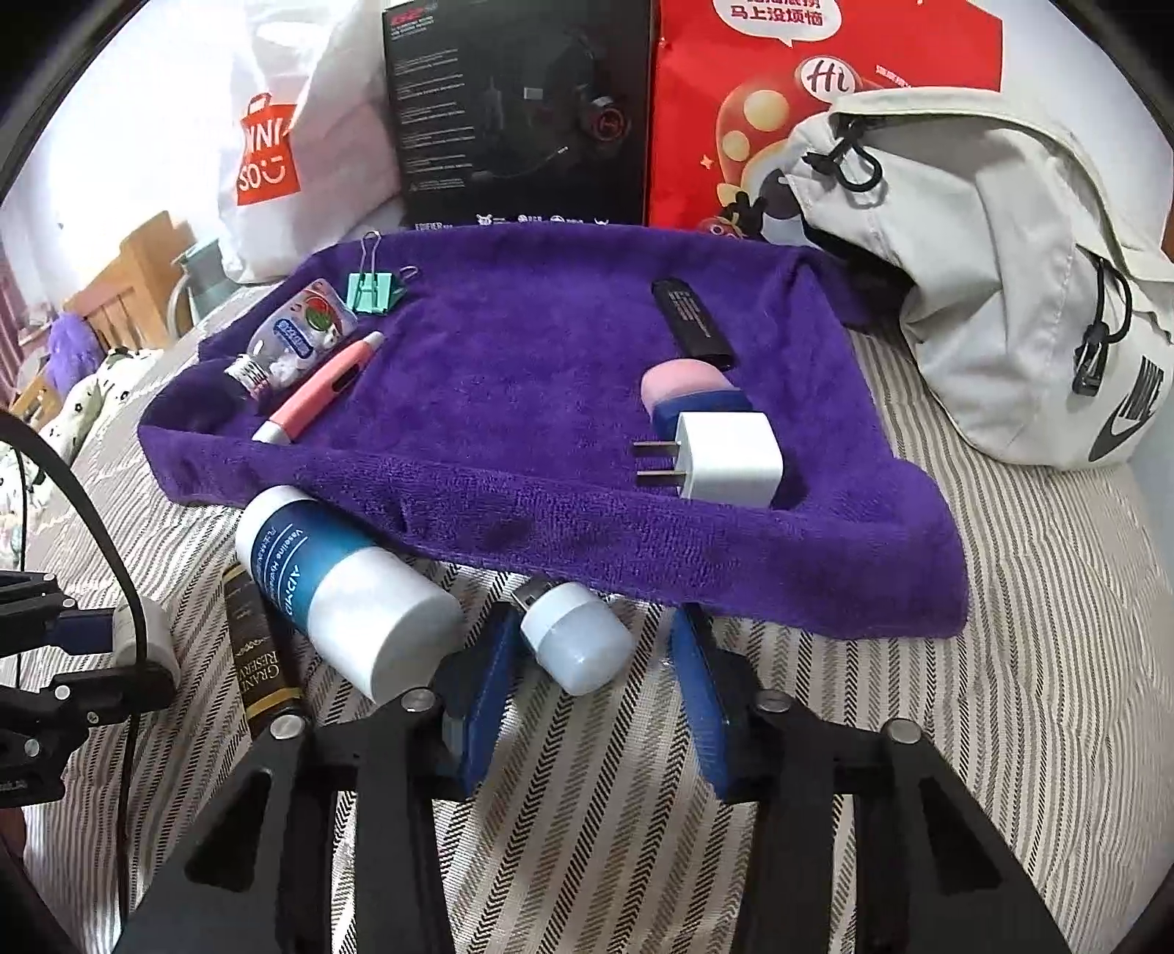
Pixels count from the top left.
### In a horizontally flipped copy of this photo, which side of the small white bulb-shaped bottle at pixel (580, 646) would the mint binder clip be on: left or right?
right

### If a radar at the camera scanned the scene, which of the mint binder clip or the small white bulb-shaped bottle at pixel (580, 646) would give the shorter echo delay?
the small white bulb-shaped bottle

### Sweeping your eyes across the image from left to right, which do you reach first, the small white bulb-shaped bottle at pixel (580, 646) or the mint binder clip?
the mint binder clip

